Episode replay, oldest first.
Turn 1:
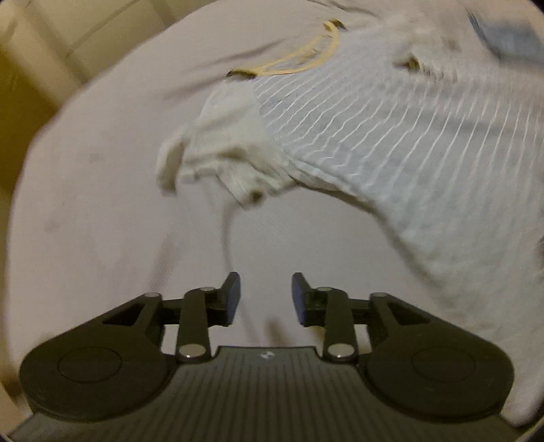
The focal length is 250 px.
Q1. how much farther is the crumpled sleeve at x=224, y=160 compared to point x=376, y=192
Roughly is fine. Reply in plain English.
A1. My estimate is 3 in.

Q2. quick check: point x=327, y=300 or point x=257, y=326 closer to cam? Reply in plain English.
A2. Going with point x=327, y=300.

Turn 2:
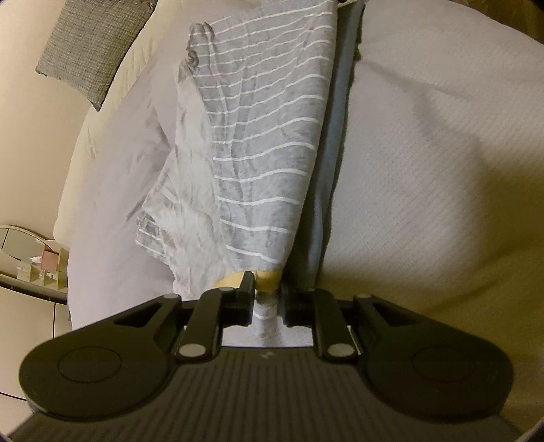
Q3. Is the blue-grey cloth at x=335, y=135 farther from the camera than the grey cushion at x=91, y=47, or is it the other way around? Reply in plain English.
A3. It would be the grey cushion.

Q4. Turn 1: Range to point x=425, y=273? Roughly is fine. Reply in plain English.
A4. 8 in or so.

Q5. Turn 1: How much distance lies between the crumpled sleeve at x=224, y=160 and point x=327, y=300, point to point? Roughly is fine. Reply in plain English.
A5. The distance is about 10 in.

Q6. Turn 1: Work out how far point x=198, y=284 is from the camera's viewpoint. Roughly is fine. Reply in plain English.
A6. It's about 10 in away.

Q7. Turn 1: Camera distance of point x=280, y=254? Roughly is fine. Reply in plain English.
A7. Roughly 10 in from the viewpoint.

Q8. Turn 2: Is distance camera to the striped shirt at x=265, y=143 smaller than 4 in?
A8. no

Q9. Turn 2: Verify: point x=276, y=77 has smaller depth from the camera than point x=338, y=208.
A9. no

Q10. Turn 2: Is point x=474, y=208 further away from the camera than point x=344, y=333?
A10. yes

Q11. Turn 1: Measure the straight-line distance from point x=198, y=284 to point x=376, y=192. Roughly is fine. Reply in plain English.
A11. Roughly 8 in.

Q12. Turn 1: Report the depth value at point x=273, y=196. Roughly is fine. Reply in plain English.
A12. Estimated at 11 in.

